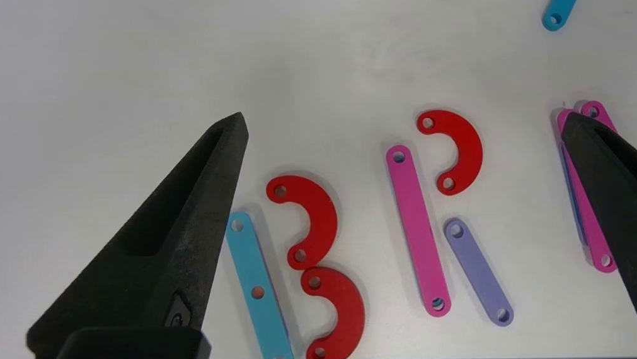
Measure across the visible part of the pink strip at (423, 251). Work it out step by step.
Real span ≈ 13.2 cm
Endpoints: (396, 146), (440, 316)
Apparent span = sqrt((440 - 396)^2 + (316 - 146)^2) = 176 px
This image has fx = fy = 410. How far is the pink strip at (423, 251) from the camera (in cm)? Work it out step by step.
Depth = focal length * real span / apparent span = 410 * 13.2 / 176 = 30.8 cm
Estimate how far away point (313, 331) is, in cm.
30.0
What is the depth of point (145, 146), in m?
0.313
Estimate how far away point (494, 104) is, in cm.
33.5
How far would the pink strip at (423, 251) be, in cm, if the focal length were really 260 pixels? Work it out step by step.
Depth = focal length * real span / apparent span = 260 * 13.2 / 176 = 19.5 cm
